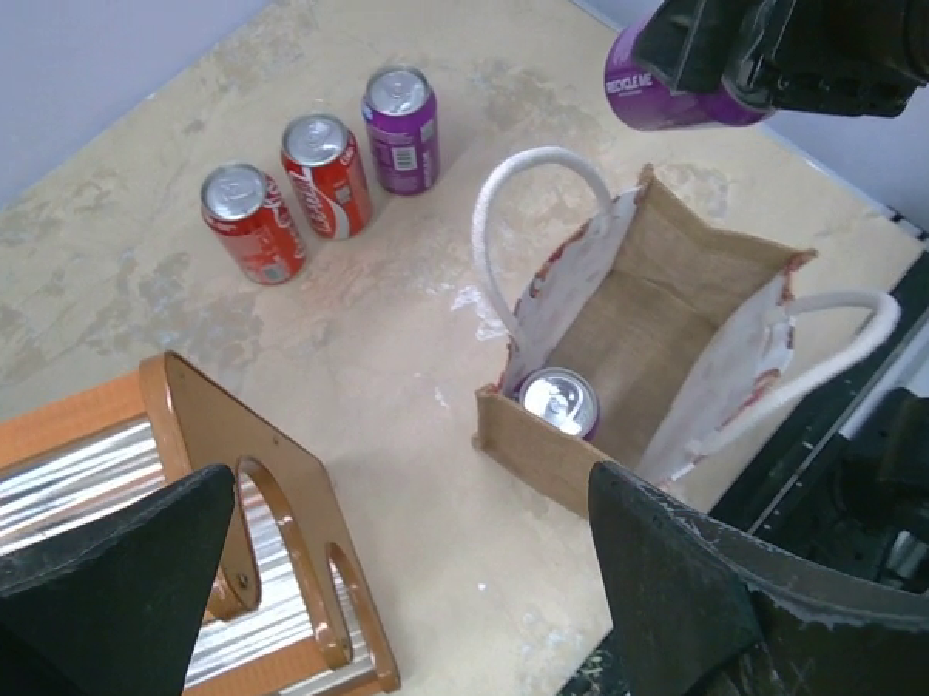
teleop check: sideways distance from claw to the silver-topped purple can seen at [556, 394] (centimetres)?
Right 9 cm.

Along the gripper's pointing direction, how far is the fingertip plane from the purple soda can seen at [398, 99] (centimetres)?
About 42 cm.

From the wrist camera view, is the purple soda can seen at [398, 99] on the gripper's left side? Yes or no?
Yes.

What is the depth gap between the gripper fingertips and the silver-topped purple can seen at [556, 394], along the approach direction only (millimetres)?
About 192 mm.

